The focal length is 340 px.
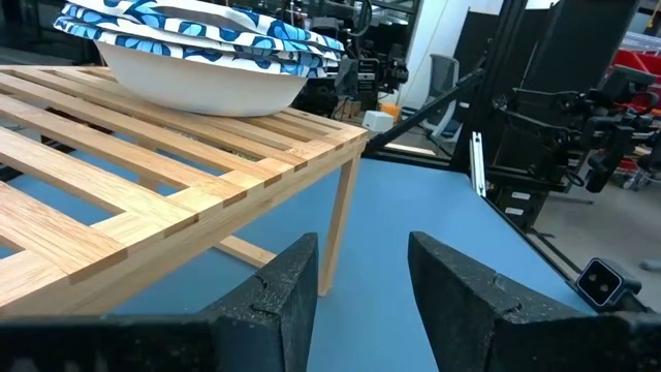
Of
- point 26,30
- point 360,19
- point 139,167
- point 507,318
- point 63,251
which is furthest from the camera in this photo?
point 26,30

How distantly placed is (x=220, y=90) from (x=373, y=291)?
0.26 meters

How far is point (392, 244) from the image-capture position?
0.46 metres

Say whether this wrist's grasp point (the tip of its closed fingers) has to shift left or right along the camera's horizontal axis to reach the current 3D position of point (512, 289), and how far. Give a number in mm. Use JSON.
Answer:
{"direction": "right", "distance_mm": 26}

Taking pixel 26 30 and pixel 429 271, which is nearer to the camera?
pixel 429 271

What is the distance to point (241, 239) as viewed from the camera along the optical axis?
402 mm

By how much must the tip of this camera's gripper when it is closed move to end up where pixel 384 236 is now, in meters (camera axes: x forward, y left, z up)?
(0.370, -0.063, -0.048)

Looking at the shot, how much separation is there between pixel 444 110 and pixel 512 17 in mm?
273

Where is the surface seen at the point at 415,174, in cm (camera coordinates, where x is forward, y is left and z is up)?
(76.8, -18.9, 3.5)

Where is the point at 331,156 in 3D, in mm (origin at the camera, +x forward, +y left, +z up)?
(223, 2, 22)

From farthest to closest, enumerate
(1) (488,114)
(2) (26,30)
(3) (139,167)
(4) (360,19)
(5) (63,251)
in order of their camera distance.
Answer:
(2) (26,30)
(1) (488,114)
(4) (360,19)
(3) (139,167)
(5) (63,251)

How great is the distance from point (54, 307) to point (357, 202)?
499mm

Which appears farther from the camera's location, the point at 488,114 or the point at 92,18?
the point at 488,114

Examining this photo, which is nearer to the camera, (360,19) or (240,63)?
(240,63)

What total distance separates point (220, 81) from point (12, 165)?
0.343 ft

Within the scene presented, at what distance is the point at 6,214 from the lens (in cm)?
9.7

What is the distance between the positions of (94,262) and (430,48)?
414.8 centimetres

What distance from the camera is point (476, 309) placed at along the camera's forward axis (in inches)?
2.58

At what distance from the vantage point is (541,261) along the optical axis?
500 millimetres

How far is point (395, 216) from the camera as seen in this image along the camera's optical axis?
54.4cm

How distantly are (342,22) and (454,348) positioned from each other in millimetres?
594

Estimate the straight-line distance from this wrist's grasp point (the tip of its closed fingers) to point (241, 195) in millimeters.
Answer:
60

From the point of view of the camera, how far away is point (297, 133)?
234mm

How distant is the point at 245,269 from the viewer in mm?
354

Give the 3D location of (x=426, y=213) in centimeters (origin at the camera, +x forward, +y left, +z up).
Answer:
(57.8, -16.0, -4.2)

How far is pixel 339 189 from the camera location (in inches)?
11.67

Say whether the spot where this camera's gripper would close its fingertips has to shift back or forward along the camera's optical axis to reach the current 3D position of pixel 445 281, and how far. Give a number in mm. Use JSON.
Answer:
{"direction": "back", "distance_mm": 31}
